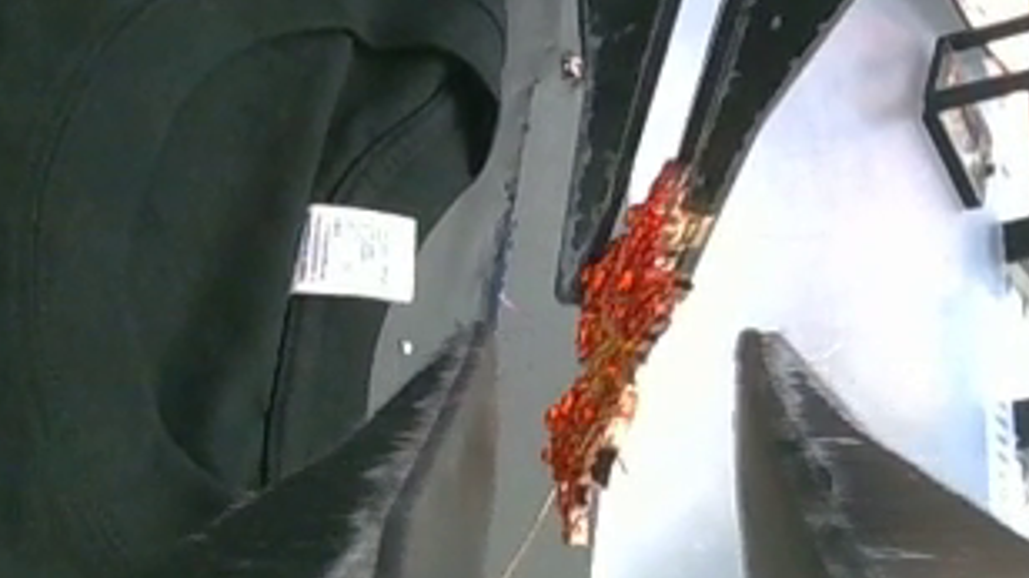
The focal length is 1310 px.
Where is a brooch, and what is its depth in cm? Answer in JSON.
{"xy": [623, 305], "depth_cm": 16.3}
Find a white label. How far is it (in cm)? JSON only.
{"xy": [349, 255], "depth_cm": 33.3}
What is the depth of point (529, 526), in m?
0.37
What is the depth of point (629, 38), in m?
0.16
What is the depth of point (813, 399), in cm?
12.0
